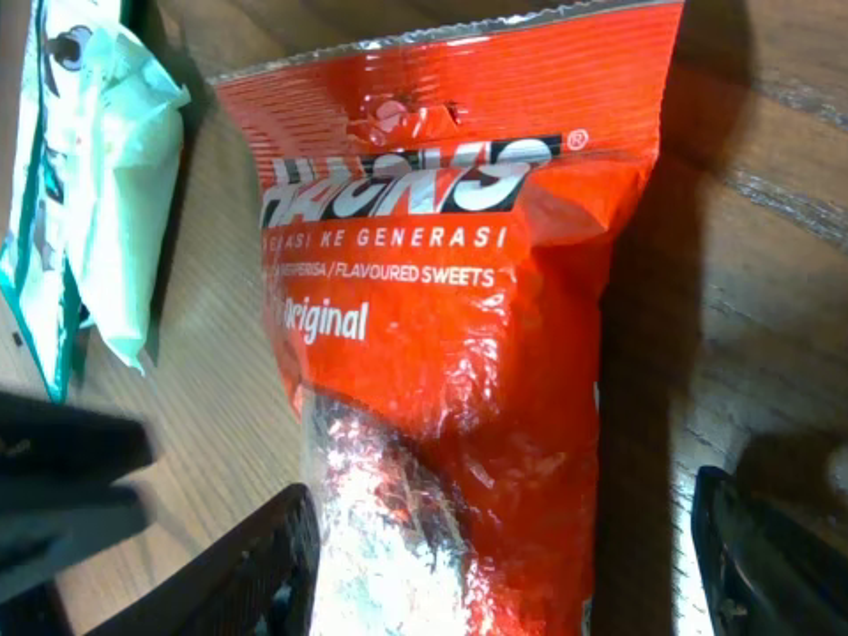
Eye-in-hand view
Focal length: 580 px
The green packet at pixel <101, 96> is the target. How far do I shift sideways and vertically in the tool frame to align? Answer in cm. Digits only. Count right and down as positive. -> [-14.4, -5.8]
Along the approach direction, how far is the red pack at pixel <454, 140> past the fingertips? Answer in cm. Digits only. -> 4.2
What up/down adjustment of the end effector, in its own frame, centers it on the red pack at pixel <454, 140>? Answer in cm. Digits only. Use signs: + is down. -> -5.6
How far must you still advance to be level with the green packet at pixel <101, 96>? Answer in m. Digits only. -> 0.150
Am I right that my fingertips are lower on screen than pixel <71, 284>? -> yes
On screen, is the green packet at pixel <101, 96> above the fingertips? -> yes
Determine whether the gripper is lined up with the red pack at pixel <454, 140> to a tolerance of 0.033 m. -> no
